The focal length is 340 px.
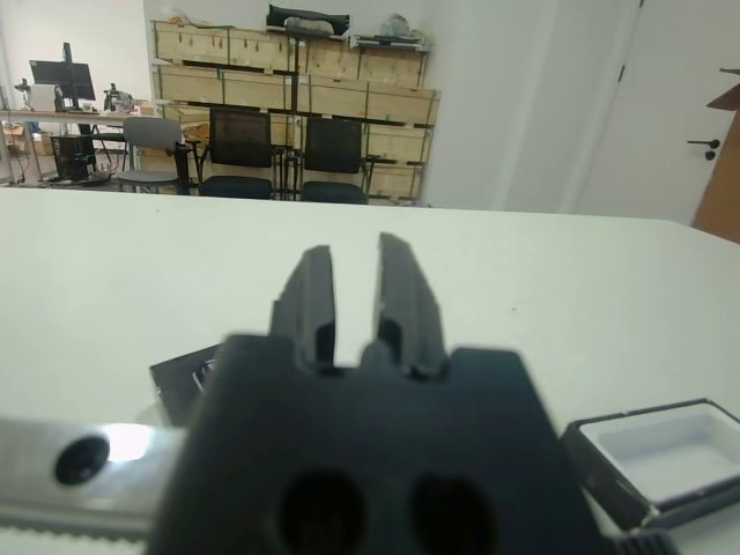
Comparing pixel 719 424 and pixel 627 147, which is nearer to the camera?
pixel 719 424

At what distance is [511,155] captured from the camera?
2.289m

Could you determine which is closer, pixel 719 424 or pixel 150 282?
pixel 719 424

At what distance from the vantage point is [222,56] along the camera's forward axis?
2.279 meters

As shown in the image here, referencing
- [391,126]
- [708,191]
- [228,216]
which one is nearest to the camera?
[228,216]

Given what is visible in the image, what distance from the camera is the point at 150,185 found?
1.966m

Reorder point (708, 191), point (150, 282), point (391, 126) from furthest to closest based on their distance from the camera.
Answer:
point (391, 126)
point (708, 191)
point (150, 282)

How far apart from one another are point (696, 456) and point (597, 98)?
7.652ft

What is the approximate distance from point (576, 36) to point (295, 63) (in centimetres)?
173.9

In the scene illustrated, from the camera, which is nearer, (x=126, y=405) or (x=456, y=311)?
(x=126, y=405)

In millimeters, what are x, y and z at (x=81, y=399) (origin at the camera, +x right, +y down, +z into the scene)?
(-165, 73, 205)

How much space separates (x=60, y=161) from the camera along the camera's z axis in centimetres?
276.5

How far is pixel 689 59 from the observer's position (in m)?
1.461

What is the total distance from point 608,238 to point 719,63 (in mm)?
1568

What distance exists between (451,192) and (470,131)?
44.9cm

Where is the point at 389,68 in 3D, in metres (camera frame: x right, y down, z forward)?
(0.270, -1.578, 2.542)

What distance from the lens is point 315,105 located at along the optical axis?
2450 millimetres

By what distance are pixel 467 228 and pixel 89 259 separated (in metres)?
0.535

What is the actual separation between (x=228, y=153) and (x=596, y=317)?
2325mm

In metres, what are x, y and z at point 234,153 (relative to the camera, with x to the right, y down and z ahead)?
(-0.778, -0.830, 2.231)

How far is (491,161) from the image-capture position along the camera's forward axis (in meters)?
2.386

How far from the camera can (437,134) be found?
8.715 feet

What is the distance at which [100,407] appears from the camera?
20.1 cm
